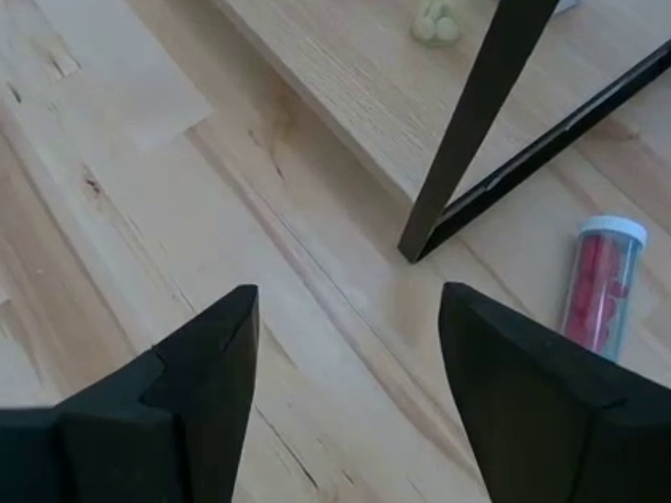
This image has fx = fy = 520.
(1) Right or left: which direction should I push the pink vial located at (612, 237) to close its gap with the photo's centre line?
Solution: Left
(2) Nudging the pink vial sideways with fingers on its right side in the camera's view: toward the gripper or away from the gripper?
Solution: Toward the gripper
